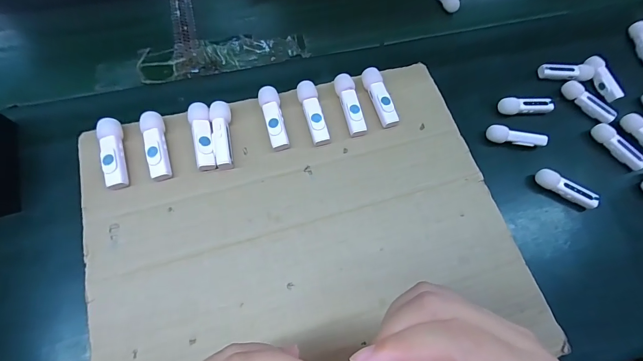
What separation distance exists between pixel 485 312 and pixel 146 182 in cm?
27.3

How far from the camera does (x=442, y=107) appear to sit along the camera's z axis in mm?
338

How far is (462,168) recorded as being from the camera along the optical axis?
31.1 centimetres

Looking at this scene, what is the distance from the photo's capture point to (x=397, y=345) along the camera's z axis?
134 mm

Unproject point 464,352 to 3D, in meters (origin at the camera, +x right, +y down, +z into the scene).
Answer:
(0.055, 0.066, 0.125)

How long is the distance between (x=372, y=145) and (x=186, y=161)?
0.175 m

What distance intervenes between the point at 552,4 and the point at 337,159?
0.450 metres

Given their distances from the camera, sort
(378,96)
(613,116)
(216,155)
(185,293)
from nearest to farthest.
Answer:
1. (185,293)
2. (216,155)
3. (378,96)
4. (613,116)

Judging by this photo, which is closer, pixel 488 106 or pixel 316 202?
pixel 316 202

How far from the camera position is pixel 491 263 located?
284 millimetres

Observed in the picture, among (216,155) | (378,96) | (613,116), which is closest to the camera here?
(216,155)

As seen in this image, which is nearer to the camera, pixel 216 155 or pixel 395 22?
pixel 216 155

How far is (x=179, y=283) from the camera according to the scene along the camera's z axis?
25.9cm

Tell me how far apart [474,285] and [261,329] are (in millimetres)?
178

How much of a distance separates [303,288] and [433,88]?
0.242 metres

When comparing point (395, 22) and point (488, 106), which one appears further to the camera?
point (395, 22)

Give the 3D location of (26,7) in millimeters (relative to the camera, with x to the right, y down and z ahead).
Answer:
(-767, -451, 848)

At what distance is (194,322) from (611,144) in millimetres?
478

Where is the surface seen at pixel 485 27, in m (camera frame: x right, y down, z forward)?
(0.231, -0.216, 0.459)

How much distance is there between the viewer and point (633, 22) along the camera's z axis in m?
0.451

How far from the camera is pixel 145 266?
0.861 ft

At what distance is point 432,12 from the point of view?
459 mm

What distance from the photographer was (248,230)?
27.8 centimetres
